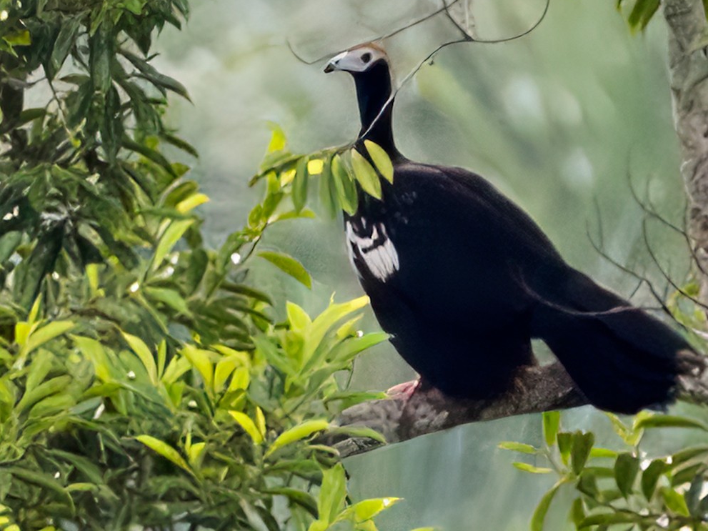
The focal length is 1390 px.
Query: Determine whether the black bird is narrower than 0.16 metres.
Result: no
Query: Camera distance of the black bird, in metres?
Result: The black bird sits about 1.68 metres away.
